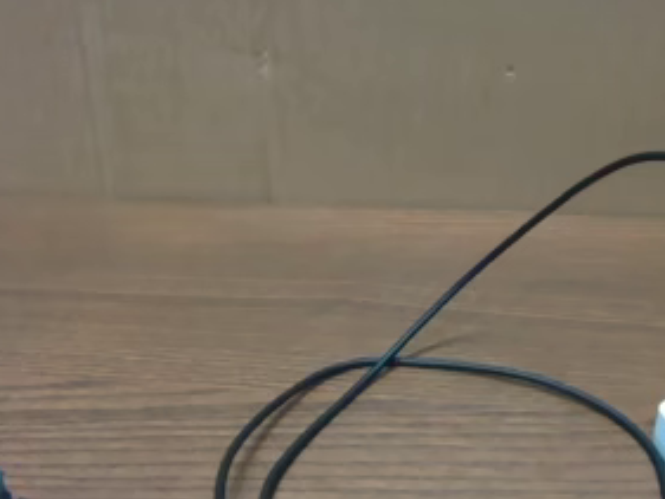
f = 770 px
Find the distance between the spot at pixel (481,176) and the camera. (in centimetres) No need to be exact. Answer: 62cm
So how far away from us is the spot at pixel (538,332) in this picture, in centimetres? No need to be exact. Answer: 46cm
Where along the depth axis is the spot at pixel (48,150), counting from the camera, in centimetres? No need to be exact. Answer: 68cm
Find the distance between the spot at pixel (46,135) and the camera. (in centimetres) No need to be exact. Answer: 68cm
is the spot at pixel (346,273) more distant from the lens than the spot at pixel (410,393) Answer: yes
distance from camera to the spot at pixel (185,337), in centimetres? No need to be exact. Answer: 48cm
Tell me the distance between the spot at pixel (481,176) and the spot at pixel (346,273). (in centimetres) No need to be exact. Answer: 15cm
